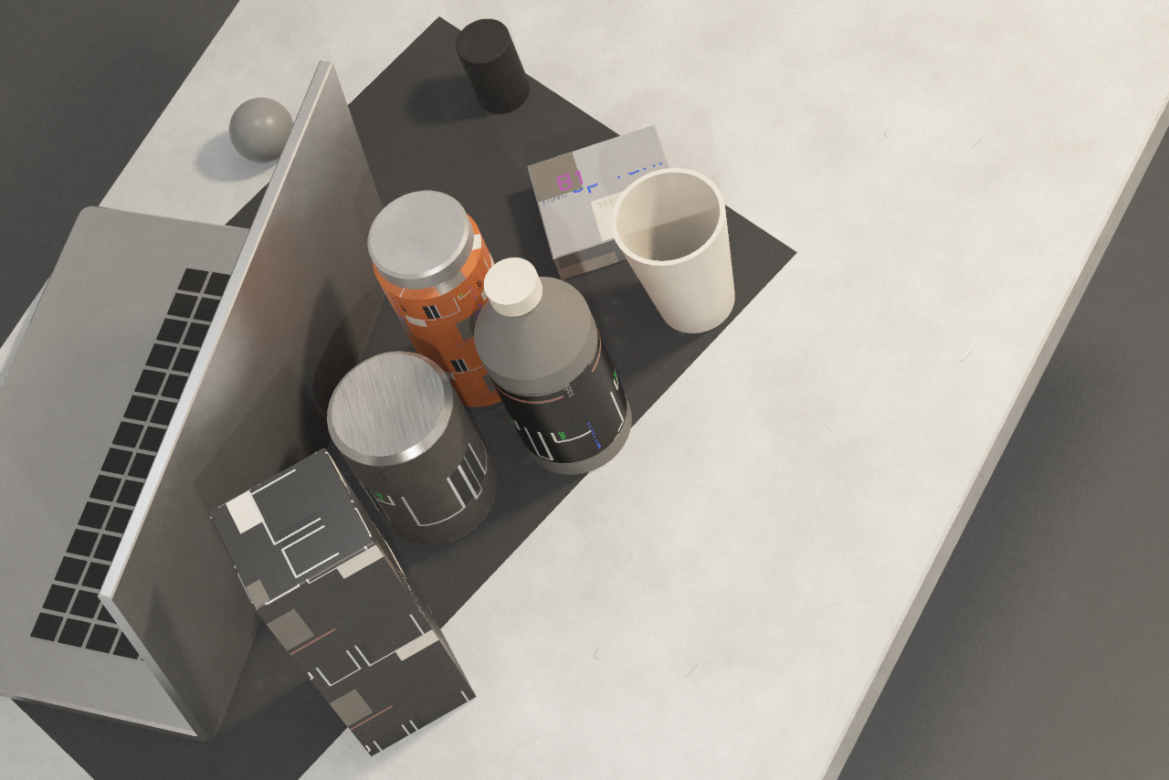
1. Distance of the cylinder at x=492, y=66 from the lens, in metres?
1.59 m
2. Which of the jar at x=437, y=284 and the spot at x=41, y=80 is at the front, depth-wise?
the jar at x=437, y=284
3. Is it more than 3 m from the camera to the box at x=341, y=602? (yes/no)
no
